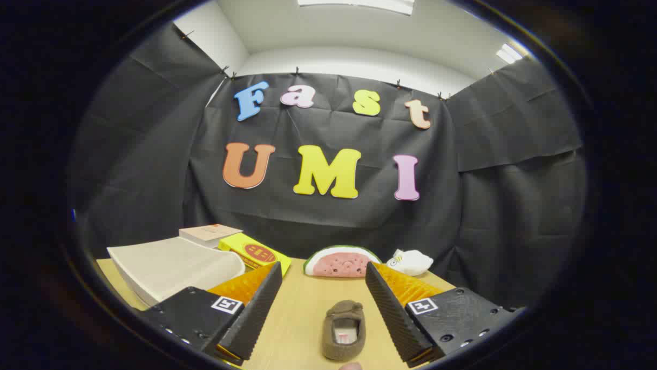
Looking through the camera, the spot at pixel 434,208 is about 942 mm away.
Measured from the camera, the spot at pixel 416,149 is 996 mm away.
The range from the camera to the spot at pixel 323,246 is 891 mm.
The camera sees the spot at pixel 378,204 at a depth of 938 mm.
Along the camera's viewing axis, the spot at pixel 245,199 is 913 mm out.
